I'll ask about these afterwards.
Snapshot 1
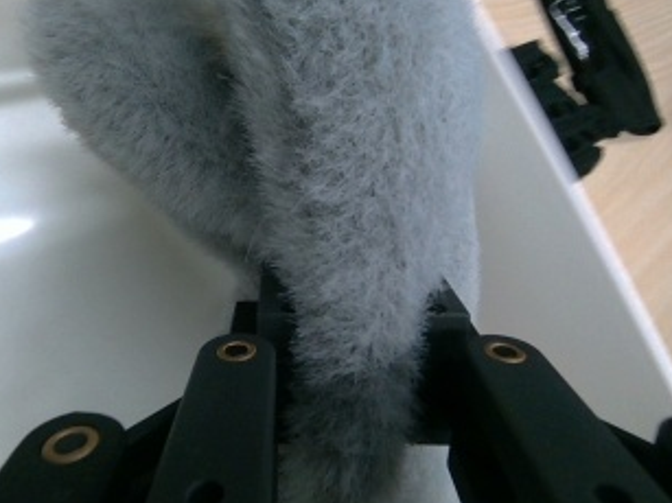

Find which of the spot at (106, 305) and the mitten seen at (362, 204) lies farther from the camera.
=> spot at (106, 305)
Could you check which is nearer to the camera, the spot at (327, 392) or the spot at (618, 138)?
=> spot at (327, 392)
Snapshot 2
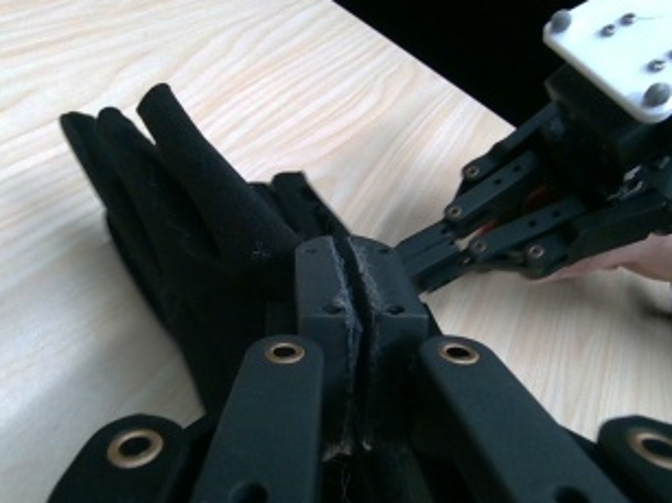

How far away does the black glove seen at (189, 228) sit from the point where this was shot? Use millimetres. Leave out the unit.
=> 143
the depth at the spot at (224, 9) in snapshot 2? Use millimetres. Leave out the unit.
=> 348
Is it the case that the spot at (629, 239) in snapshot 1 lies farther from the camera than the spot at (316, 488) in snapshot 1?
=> Yes.
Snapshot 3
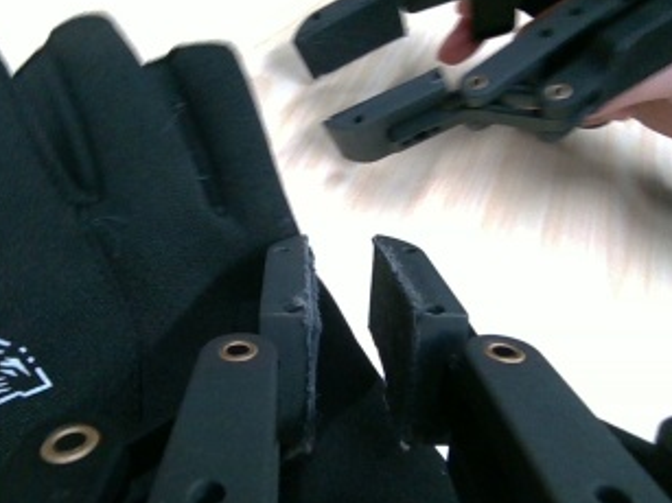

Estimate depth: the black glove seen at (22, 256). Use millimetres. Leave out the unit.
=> 97
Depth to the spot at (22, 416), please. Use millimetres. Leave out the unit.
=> 85
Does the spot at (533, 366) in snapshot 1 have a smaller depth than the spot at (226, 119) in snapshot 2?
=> Yes.
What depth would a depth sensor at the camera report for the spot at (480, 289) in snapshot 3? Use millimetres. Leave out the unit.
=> 181
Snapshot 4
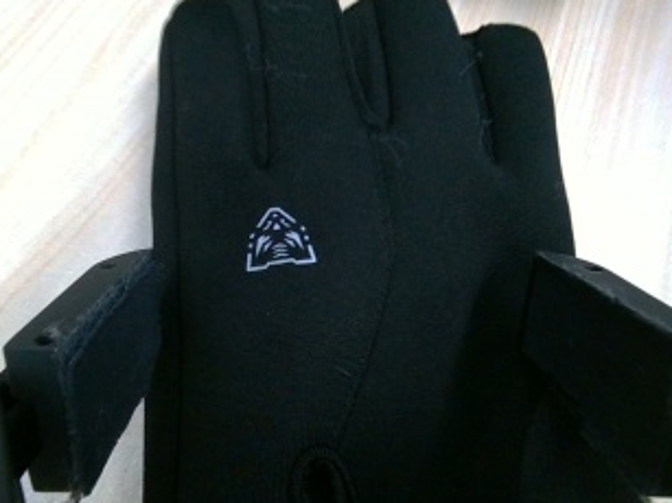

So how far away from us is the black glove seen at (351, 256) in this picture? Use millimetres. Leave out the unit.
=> 106
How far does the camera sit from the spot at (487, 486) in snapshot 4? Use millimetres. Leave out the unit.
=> 95
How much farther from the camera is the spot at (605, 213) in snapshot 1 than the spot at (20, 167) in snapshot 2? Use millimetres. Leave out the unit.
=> 152
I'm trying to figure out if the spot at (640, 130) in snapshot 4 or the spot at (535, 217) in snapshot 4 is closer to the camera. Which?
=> spot at (535, 217) in snapshot 4
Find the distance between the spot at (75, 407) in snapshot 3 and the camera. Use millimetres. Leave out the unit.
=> 89
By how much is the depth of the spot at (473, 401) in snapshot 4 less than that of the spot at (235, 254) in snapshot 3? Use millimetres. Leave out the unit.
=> 22
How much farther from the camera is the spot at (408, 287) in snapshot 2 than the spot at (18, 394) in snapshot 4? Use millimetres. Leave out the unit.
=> 30
